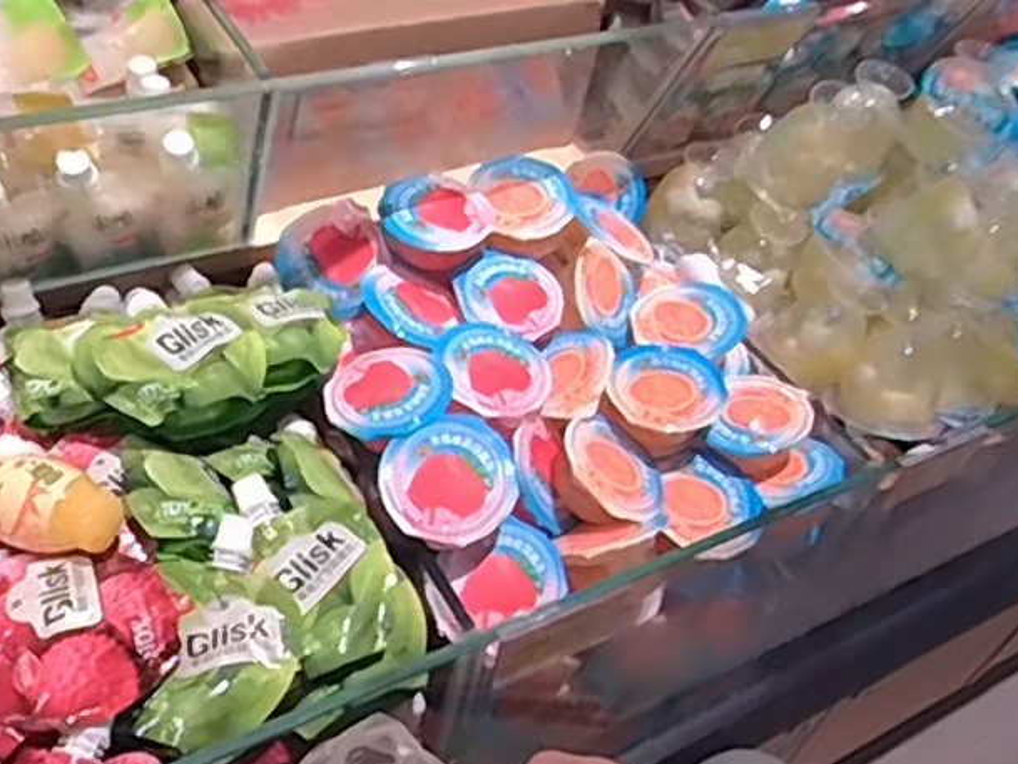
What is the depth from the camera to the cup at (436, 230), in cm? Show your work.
Opposite edges: (379, 222), (493, 222)
Real size across the line of sight: about 7.7 cm
Apparent size = 493 - 379 = 114 px
Focal length: about 970 px
Distance from the camera = focal length * real size / apparent size = 970 * 7.7 / 114 = 65.5 cm
